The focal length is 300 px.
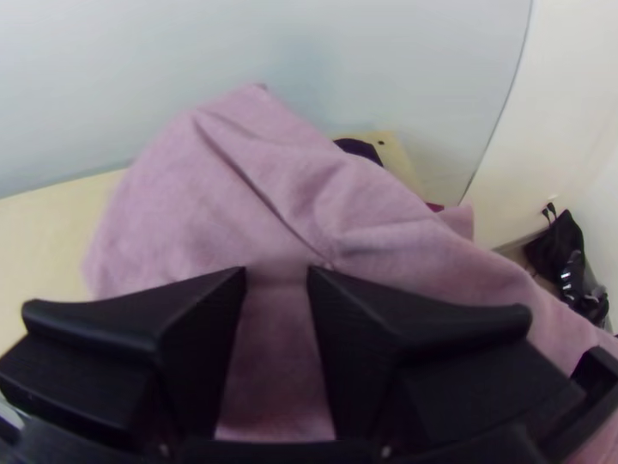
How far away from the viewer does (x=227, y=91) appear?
30.5cm

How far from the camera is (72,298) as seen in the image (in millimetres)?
203

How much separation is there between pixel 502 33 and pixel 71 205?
0.618 metres

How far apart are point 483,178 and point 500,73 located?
10.74 inches

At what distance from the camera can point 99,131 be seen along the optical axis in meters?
0.296

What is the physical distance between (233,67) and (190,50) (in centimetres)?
5.3

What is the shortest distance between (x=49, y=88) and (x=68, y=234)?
0.185 m

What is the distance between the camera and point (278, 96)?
32.8 centimetres

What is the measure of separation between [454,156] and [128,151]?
548mm

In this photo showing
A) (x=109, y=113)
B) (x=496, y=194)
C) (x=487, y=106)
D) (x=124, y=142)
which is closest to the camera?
(x=109, y=113)

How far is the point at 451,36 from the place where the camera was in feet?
0.945

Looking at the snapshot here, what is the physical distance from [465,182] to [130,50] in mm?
649

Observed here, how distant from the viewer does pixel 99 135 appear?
300 millimetres

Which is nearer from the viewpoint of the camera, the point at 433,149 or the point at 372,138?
the point at 372,138

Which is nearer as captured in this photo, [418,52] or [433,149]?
[418,52]

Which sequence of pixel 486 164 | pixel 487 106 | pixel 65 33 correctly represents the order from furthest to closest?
1. pixel 486 164
2. pixel 487 106
3. pixel 65 33

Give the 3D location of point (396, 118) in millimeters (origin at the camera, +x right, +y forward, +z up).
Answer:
(131, 392, 160)

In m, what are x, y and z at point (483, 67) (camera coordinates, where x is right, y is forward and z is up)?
(0.271, 0.333, 0.232)

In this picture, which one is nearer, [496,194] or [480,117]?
[480,117]

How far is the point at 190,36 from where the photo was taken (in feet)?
0.776

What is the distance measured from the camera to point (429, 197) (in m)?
0.596

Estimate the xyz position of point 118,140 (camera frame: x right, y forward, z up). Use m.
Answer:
(-0.250, 0.317, 0.116)

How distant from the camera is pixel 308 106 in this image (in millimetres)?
348
